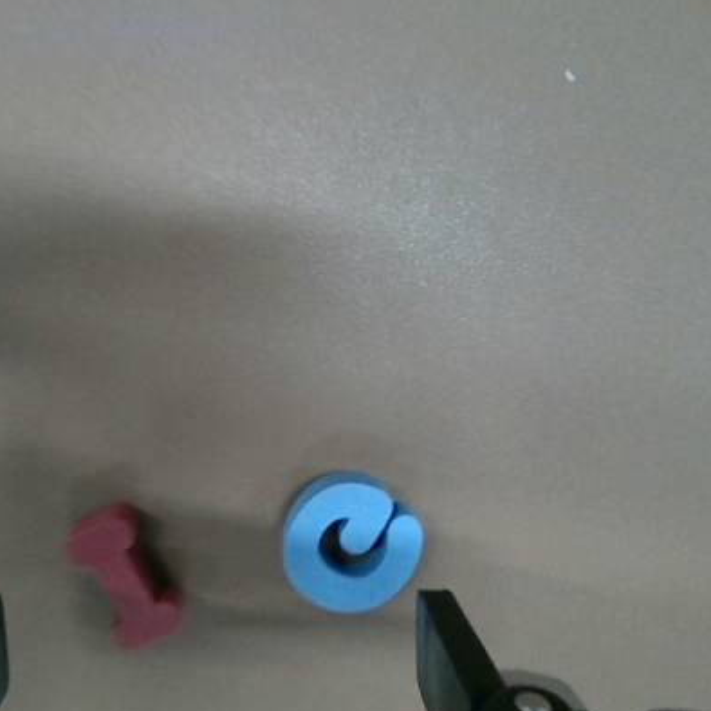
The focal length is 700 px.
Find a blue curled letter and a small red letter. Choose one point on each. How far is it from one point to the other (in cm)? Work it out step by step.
Blue curled letter: pixel (350, 542), depth ≈ 16.3 cm
Small red letter: pixel (127, 574), depth ≈ 16.2 cm
Difference across the image ≈ 5.2 cm
Depth difference = 16.3 - 16.2 = 0.1 cm
Straight-line distance = √(difference across the image² + depth difference²) = √(5.2² + 0.1²) = 5.2 cm
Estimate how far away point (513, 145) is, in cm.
15.5
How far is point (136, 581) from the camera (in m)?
0.162
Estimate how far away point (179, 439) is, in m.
0.165
